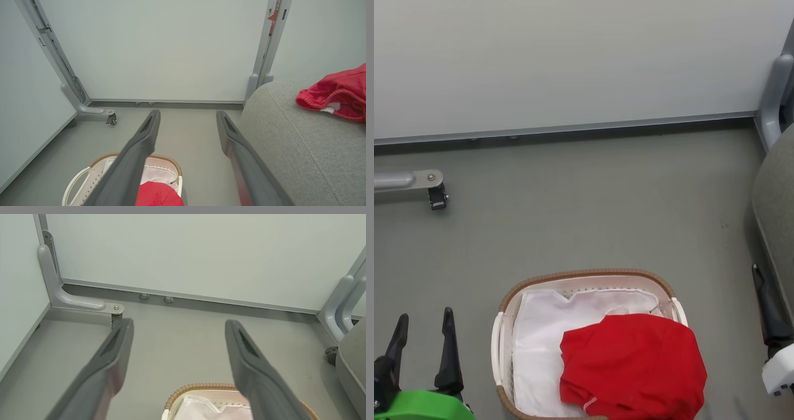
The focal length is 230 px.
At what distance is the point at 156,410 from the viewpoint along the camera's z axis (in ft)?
1.785

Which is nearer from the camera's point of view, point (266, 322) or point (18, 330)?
point (18, 330)

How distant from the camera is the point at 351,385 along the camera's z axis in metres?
0.590

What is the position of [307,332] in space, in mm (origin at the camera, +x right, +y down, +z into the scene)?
(462, 58, 865)

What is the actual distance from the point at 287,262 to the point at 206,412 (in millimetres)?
530

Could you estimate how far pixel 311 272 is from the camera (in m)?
0.749

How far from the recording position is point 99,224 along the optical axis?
626 millimetres

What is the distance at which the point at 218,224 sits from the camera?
639 millimetres

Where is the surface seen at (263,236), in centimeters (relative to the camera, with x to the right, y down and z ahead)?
(23.5, -23.4, 66.8)

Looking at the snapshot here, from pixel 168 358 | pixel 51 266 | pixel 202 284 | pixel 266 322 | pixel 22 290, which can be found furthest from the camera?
pixel 266 322

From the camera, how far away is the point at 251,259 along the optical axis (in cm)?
71.3

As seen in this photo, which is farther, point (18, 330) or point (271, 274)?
point (271, 274)

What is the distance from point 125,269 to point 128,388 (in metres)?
0.366

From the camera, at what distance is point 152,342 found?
0.704 meters

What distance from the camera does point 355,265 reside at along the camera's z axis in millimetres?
741

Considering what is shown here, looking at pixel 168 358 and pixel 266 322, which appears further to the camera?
pixel 266 322

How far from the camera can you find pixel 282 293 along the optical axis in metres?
0.799

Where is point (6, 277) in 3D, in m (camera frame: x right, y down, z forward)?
(-0.353, -0.079, 0.430)

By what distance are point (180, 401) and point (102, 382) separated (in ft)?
1.257

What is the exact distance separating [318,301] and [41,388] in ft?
2.985

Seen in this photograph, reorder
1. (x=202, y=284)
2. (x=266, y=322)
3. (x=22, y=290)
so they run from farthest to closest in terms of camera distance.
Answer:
(x=266, y=322) → (x=202, y=284) → (x=22, y=290)

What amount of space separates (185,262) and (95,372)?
66.5cm

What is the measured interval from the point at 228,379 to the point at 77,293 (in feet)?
1.908
